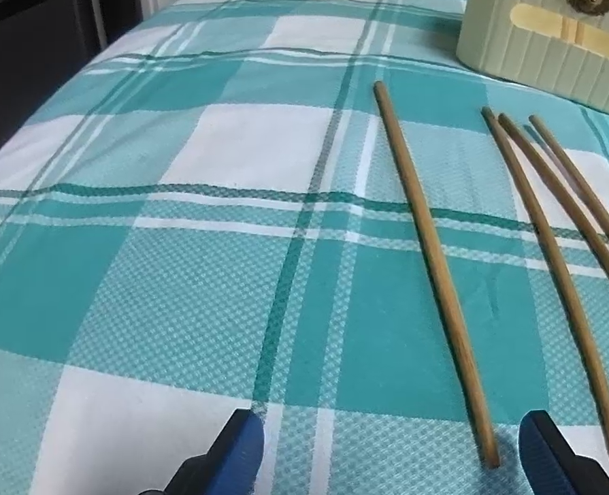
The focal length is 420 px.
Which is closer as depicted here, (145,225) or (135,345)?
(135,345)

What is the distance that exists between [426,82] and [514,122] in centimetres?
6.7

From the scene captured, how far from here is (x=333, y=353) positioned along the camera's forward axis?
134 millimetres

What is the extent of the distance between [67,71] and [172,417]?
3.163 feet

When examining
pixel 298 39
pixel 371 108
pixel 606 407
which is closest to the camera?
pixel 606 407

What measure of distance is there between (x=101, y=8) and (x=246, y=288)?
83.8 centimetres

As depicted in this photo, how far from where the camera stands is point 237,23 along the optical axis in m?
0.360

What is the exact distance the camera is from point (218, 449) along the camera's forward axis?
0.090 metres

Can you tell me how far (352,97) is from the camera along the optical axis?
0.815ft

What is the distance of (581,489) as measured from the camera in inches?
2.40

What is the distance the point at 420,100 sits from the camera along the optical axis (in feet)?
0.807

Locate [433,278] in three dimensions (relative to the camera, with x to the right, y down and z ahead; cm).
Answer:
(4.8, 1.1, 15.3)

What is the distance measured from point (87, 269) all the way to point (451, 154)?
0.604 ft

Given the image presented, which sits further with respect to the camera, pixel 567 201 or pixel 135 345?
pixel 567 201

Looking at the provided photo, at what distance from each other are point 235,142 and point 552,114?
206mm

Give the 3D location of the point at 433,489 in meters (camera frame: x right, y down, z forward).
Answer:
(0.035, 0.069, 0.101)

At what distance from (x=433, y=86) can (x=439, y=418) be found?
22.1 cm

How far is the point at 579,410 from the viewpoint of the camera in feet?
0.367

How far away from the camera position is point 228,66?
28.9 cm

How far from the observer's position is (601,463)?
9.8cm

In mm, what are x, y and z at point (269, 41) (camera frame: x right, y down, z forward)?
(-36, -170, 320)

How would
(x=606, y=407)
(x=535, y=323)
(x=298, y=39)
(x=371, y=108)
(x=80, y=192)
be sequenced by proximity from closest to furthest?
(x=606, y=407) → (x=535, y=323) → (x=80, y=192) → (x=371, y=108) → (x=298, y=39)

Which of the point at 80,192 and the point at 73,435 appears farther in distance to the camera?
the point at 80,192
